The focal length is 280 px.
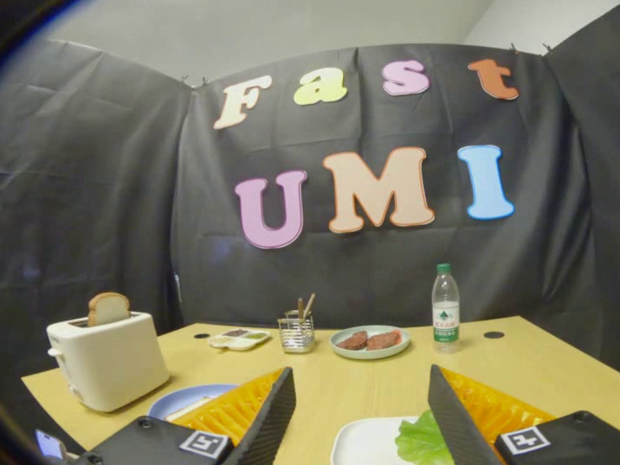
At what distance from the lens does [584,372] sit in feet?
0.853

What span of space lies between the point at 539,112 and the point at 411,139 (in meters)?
0.590

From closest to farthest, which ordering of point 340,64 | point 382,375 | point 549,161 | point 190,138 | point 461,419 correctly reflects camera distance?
point 461,419
point 382,375
point 549,161
point 340,64
point 190,138

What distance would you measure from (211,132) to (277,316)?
104.7 centimetres

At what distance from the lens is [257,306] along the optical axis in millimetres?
1092

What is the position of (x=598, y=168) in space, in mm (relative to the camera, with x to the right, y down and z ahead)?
(1054, -340, 624)

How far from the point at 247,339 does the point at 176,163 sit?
110.3cm

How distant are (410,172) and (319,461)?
3.232ft

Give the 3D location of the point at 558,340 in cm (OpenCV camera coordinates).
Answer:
(57.5, 28.4, 42.9)

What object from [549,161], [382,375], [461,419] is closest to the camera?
[461,419]

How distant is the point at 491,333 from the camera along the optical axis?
23.55 inches

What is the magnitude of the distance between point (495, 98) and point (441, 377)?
1248 mm

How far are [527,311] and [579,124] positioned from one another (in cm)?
94.7

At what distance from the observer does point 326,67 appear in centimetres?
114.7

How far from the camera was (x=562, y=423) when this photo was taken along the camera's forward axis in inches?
1.61

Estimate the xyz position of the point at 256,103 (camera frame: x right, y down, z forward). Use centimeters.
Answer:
(-29.0, -72.3, 124.7)

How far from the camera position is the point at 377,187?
0.990m

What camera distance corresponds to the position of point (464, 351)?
52.4 centimetres

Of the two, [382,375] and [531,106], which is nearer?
[382,375]

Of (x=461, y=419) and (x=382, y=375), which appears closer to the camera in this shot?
(x=461, y=419)

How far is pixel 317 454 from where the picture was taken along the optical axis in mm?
254

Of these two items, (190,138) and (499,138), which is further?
(190,138)

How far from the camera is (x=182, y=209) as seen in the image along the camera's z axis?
1.256 meters
